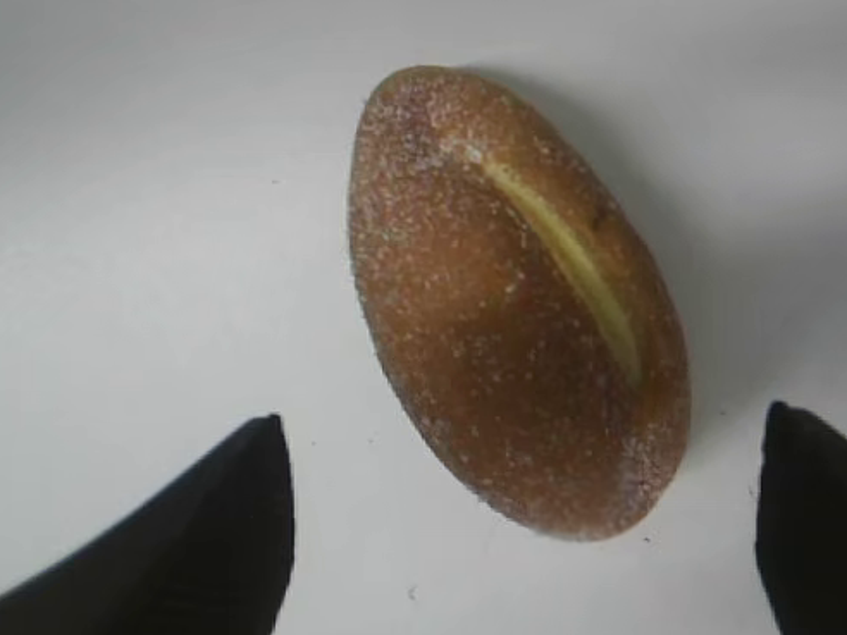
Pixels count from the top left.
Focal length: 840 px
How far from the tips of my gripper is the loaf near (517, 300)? about 49 mm
